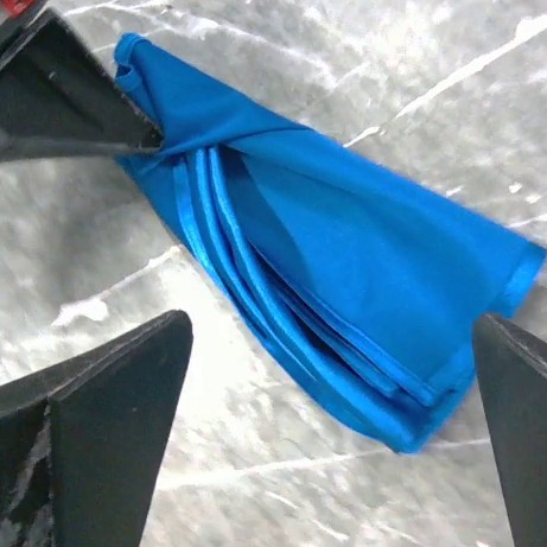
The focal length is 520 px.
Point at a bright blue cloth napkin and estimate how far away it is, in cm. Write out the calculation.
Location: (361, 268)
Edge pixels: (243, 319), (336, 142)
Size in pixels = √((336 − 243)² + (319 − 142)²) = 200 px
True size ≈ 10.2 cm
Depth = focal length × true size / size in pixels = 520 × 10.2 / 200 = 26.5 cm
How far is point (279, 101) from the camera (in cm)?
29.5
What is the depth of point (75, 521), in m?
0.09
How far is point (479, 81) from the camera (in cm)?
28.3
